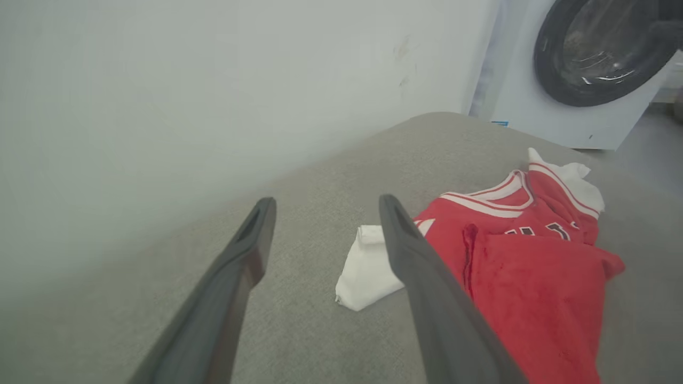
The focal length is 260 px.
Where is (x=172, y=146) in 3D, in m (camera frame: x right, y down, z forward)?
(-0.278, -0.059, 0.424)

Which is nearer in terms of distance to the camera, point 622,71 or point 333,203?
point 333,203

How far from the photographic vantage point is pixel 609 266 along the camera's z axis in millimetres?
225

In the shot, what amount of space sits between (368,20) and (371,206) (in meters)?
0.45

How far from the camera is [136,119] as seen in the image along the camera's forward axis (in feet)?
1.24

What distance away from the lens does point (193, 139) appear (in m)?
0.44

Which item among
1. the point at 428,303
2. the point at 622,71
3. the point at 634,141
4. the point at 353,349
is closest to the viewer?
the point at 428,303

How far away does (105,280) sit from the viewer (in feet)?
0.91

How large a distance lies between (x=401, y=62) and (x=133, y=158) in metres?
0.64

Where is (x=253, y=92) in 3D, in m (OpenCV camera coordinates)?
(-0.160, -0.165, 0.475)

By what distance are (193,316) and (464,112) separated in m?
1.17

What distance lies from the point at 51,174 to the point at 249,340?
37.1 centimetres

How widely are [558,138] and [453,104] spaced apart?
0.48 meters

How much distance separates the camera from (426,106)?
0.86 metres

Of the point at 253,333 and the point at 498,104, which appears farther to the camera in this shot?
the point at 498,104

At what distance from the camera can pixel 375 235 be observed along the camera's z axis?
0.28 metres

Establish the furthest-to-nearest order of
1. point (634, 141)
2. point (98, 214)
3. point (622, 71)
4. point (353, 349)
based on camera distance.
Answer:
point (634, 141) → point (622, 71) → point (98, 214) → point (353, 349)

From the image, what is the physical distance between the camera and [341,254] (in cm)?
28.6

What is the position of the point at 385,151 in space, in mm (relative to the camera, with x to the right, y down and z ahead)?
(80, -58, 479)

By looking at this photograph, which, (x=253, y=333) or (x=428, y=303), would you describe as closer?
(x=428, y=303)

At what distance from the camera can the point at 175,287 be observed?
10.25 inches

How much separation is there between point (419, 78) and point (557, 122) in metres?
0.66

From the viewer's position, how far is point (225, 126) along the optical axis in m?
0.47
